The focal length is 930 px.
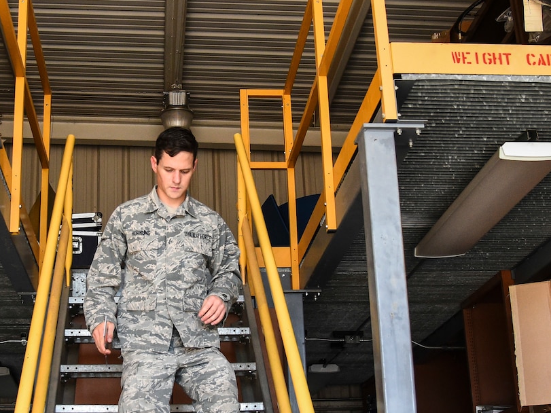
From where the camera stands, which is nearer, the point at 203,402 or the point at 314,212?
the point at 203,402

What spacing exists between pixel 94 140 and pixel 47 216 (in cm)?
354

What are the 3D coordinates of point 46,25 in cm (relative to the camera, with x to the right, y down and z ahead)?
(-205, -162, 821)

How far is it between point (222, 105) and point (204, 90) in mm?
343

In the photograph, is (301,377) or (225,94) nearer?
(301,377)

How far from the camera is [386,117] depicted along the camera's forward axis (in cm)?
354

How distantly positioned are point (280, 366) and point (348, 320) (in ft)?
11.7

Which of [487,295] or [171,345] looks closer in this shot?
[171,345]

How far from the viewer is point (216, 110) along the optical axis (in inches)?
386

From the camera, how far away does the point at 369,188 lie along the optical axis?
11.3ft

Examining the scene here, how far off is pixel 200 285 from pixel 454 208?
1586 mm

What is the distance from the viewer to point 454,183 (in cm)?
470

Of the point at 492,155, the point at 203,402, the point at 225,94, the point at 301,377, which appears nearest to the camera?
the point at 301,377

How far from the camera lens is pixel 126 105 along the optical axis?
9662 mm

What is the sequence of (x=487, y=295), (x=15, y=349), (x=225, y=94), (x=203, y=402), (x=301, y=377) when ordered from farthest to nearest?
(x=225, y=94) > (x=15, y=349) > (x=487, y=295) > (x=203, y=402) > (x=301, y=377)

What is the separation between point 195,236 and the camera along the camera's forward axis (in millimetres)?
4083

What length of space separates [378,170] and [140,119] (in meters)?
6.71

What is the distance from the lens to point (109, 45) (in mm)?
8587

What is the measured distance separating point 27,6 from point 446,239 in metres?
2.61

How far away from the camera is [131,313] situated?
3861 mm

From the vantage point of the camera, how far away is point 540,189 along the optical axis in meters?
4.82

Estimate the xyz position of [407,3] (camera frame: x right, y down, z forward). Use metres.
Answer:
(1.12, -1.74, 8.19)

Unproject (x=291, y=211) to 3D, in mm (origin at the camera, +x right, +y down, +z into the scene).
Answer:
(87, 31, 5688)
